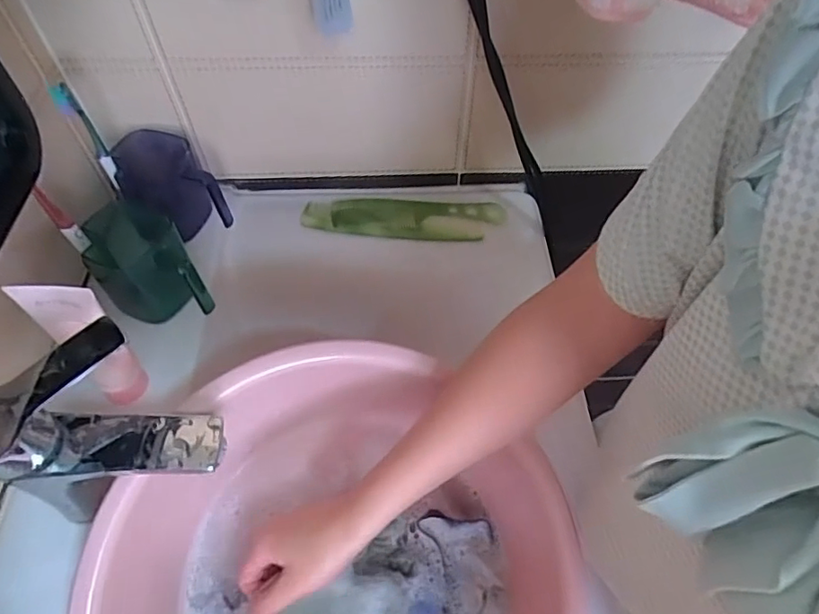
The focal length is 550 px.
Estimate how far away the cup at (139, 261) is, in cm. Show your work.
Edges: (106, 204), (171, 318)
Physical span ≈ 12.6 cm
Apparent span = √((171 − 106)² + (318 − 204)²) = 131 px
Distance = focal length × physical span / apparent span = 550 × 12.6 / 131 = 52.9 cm
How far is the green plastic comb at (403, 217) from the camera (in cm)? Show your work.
Edges: (301, 213), (504, 223)
Physical span ≈ 24.5 cm
Apparent span = √((504 − 301)² + (223 − 213)²) = 203 px
Distance = focal length × physical span / apparent span = 550 × 24.5 / 203 = 66.4 cm
